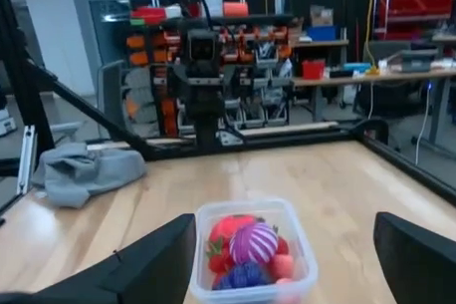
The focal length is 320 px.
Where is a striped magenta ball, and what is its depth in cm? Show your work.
Pixel: (255, 239)
Edge pixels: (230, 243), (277, 243)
Size in the image = 277 - 230 = 47 px
Physical size ≈ 5.1 cm
Distance = focal length × physical size / size in the image = 320 × 5.1 / 47 = 34.7 cm
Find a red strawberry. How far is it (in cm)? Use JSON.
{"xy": [284, 249], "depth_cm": 38.2}
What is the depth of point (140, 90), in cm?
271.0
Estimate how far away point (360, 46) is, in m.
3.763
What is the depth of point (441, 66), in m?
2.690
